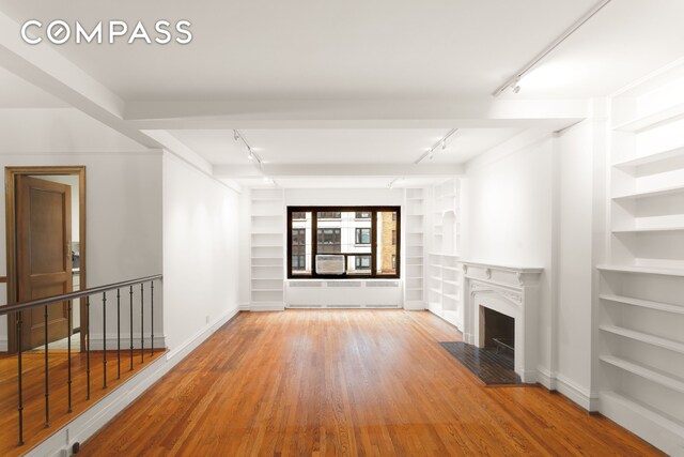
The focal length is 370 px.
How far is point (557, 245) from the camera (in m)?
3.73

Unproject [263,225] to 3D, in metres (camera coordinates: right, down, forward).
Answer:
(-1.78, -0.07, 8.41)

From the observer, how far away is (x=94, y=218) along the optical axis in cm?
426

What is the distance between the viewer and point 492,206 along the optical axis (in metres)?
5.10

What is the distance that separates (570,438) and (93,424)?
12.0ft

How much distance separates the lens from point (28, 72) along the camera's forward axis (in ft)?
7.66

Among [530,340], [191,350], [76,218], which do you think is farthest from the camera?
[76,218]

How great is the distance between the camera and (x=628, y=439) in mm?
2814

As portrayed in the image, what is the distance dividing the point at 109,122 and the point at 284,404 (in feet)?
9.82

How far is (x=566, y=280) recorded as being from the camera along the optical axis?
3574 millimetres

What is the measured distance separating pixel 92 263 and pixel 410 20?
418 centimetres

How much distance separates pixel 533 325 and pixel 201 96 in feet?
13.0

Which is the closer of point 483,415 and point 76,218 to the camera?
point 483,415

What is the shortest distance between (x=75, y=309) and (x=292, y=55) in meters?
5.13

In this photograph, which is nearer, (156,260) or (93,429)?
(93,429)

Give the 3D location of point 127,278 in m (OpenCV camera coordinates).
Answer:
(-2.45, 0.58, 4.26)

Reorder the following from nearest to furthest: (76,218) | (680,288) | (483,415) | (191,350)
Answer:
(680,288) < (483,415) < (191,350) < (76,218)

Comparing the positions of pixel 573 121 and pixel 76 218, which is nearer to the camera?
pixel 573 121

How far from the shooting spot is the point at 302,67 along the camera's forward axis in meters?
2.68

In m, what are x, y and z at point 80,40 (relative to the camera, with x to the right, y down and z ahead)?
(-1.62, -1.16, 2.30)

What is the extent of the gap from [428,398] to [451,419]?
1.36ft

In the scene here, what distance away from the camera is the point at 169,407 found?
3.37m

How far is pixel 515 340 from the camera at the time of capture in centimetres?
418
